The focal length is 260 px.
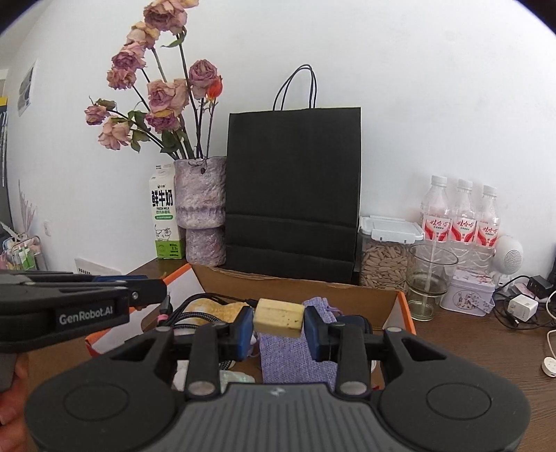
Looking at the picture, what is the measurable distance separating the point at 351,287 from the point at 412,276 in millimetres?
119

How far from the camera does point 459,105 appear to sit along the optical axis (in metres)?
0.368

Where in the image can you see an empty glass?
(429, 278)

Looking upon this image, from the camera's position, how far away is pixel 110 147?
0.411 metres

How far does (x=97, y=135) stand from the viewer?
2.286ft

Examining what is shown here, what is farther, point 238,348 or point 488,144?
point 488,144

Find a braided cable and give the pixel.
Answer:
[205, 316]

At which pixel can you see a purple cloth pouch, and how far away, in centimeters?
(295, 355), 23.6 centimeters

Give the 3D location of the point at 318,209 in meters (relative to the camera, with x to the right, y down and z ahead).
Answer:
(0.067, -0.071, 0.433)

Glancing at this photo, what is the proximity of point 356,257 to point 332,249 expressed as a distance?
6.3cm

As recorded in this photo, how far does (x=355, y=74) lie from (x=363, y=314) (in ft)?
1.504

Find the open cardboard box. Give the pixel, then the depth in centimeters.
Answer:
(295,283), 36.0 centimeters

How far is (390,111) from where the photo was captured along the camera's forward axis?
428 millimetres

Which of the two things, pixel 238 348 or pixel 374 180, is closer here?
pixel 238 348

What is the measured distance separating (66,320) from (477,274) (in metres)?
0.552

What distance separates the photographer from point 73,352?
0.883 feet

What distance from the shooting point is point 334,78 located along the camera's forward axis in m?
0.439

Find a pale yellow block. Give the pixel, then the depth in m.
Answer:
[278, 315], 0.134 m

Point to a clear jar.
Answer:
(382, 264)

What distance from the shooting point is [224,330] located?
0.321ft

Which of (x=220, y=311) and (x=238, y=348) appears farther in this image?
(x=220, y=311)

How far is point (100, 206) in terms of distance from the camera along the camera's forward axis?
79.3 cm

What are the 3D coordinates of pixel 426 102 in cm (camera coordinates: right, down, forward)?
(29.7, -29.8, 39.4)
